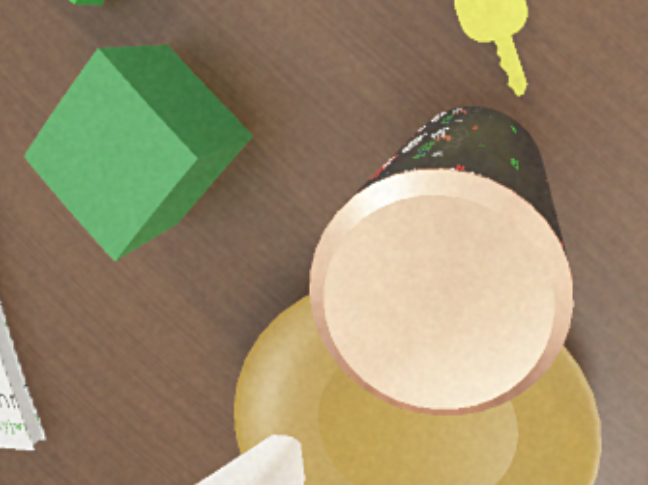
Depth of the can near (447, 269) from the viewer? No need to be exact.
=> Its depth is about 132 mm.
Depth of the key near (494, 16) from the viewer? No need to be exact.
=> Its depth is about 237 mm.
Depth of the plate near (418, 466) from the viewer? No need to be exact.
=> Its depth is about 297 mm.
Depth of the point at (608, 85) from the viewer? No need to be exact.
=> Its depth is about 236 mm.
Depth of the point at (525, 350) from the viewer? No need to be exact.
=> Its depth is about 132 mm.
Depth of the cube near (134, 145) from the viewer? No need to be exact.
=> Its depth is about 233 mm.
